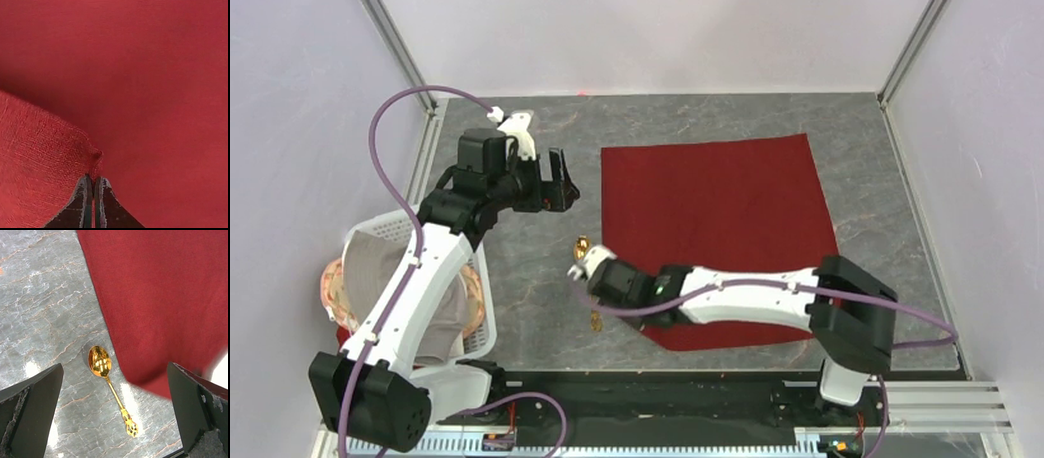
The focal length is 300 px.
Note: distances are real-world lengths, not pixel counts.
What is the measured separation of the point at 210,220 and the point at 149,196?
62 mm

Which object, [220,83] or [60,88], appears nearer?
[60,88]

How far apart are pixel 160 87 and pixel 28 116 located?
3.52 inches

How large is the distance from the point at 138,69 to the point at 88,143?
59mm

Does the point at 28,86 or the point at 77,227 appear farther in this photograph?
the point at 28,86

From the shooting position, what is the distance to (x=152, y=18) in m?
0.194

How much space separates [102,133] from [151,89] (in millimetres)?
44

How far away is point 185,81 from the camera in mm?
209

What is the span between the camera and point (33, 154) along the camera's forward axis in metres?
0.163

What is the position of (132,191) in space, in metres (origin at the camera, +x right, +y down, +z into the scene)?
(0.013, 0.056, 0.212)

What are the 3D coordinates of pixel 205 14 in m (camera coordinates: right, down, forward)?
(0.059, -0.064, 0.204)

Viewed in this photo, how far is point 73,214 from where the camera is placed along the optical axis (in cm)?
9.3

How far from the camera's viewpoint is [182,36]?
20.2 cm

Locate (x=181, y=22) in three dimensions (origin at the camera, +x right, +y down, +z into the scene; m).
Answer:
(0.043, -0.058, 0.200)

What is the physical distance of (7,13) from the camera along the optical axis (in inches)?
6.64

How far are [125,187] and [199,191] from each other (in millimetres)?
63

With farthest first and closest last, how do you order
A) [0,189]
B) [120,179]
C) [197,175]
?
[197,175], [120,179], [0,189]

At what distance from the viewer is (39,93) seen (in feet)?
0.599

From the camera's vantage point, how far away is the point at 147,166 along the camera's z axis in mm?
213

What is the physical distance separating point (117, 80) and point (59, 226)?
0.411 ft

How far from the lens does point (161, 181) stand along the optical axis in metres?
0.219

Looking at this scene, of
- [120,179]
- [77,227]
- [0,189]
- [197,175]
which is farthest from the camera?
[197,175]

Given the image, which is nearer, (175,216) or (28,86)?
(28,86)
